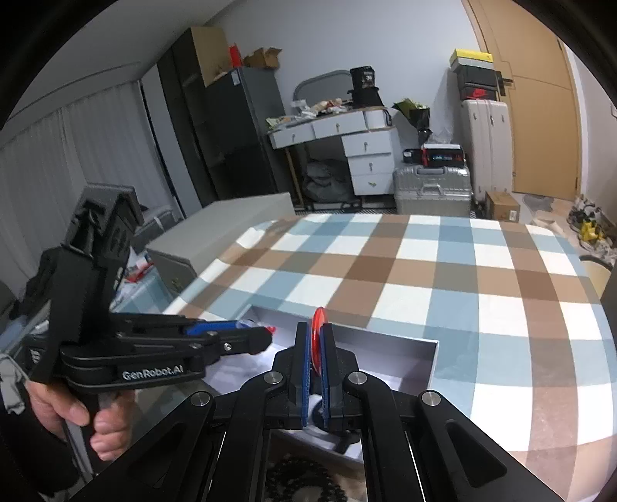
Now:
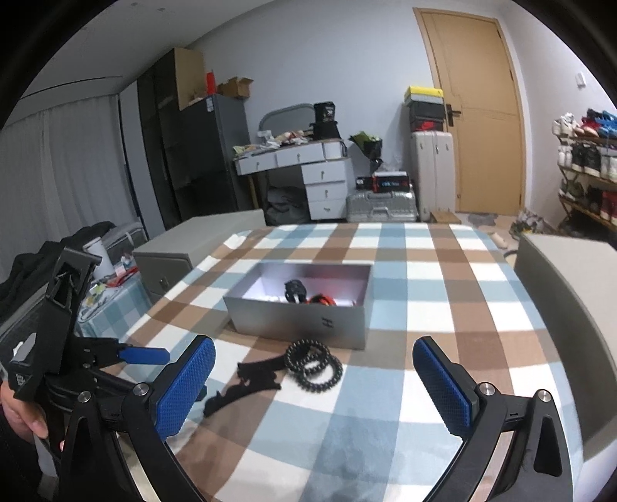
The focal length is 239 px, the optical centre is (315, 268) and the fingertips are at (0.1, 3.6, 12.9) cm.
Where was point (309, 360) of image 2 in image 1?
[303, 485]
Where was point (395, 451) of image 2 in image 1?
out of view
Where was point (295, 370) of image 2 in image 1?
[282, 497]
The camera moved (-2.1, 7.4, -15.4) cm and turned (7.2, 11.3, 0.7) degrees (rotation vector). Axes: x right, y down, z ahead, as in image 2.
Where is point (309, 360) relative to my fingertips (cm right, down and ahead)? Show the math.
Same point in image 1: (303, 485)
Lens distortion: too large to triangulate
Estimated depth ~ 25.5 cm
Right of the camera ~ -0.7 cm
Down from the camera ~ 10.3 cm
Offset = (right, down, depth) - fingertips = (-0.7, 10.3, 25.5) - (0.1, 3.6, 12.9) = (-0.8, 6.7, 12.6) cm
Would the fingertips close on that exact spot? no
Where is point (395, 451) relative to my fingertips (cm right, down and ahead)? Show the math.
Same point in image 1: out of view, so can't triangulate
Estimated depth ~ 14.7 cm
Right of the camera ~ 6.7 cm
Down from the camera ~ 15.3 cm
Offset = (right, down, depth) - fingertips = (6.7, 15.3, 14.7) - (0.1, 3.6, 12.9) = (6.6, 11.7, 1.8) cm
Would the fingertips close on that exact spot? no
